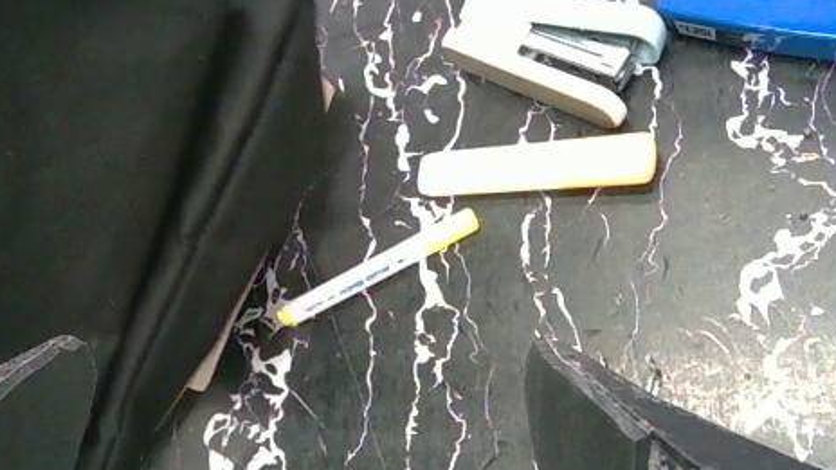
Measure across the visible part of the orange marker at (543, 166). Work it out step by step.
Actual size ~ 11.8 cm
Endpoints: (418, 176), (657, 158)
Size in pixels = sqrt((657 - 418)**2 + (176 - 158)**2) = 240 px
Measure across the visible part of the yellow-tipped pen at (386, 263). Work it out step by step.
Actual size ~ 12.9 cm
Endpoints: (273, 324), (477, 216)
Size in pixels = sqrt((477 - 273)**2 + (324 - 216)**2) = 231 px
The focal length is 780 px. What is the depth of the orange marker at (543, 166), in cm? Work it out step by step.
Distance from the camera = focal length * actual size / size in pixels = 780 * 11.8 / 240 = 38.4 cm
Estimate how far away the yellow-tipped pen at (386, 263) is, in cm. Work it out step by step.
Distance from the camera = focal length * actual size / size in pixels = 780 * 12.9 / 231 = 43.6 cm
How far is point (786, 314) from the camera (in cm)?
31.5
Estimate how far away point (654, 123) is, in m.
0.365
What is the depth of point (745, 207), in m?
0.334
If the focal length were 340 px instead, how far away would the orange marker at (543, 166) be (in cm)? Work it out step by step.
Distance from the camera = focal length * actual size / size in pixels = 340 * 11.8 / 240 = 16.7 cm
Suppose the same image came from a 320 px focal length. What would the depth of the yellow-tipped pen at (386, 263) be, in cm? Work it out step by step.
Distance from the camera = focal length * actual size / size in pixels = 320 * 12.9 / 231 = 17.9 cm
